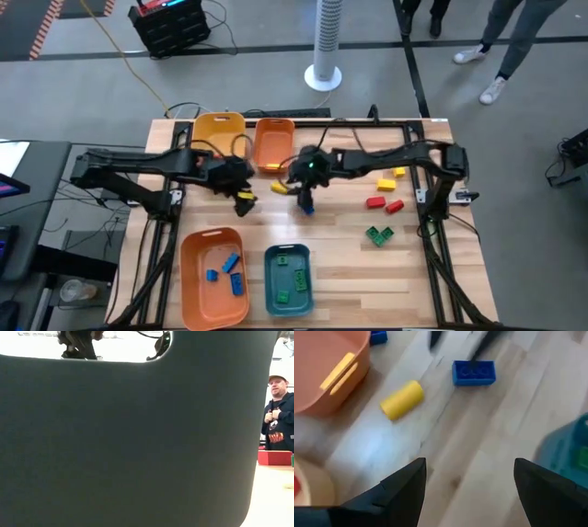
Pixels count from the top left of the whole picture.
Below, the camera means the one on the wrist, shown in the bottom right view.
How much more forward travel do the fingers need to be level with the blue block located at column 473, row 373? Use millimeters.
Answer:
231 millimeters
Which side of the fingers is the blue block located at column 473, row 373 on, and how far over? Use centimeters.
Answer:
Right: 2.2 centimeters
